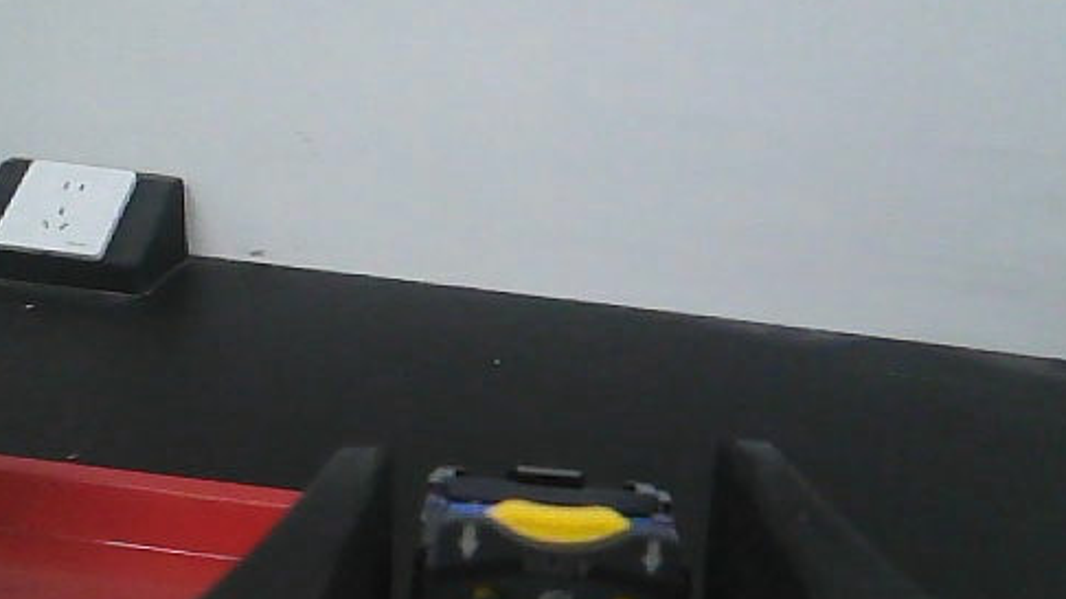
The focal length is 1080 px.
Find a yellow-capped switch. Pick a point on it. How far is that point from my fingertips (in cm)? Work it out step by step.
Where the fingertips would meet: pixel (553, 528), depth ≈ 12.0 cm
Yellow-capped switch: pixel (564, 525), depth ≈ 10.7 cm
Ahead = object depth − fingertip depth = 10.7 − 12.0 = -1.3 cm
Right of the fingertips ≈ 0.1 cm
Down from the fingertips ≈ -0.4 cm
Distance = √(ahead² + right² + down²) = √((-1.3)² + 0.1² + (-0.4)²) = 1.4 cm
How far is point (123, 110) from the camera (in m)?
0.880
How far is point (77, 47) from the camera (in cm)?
86.3
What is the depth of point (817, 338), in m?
0.876
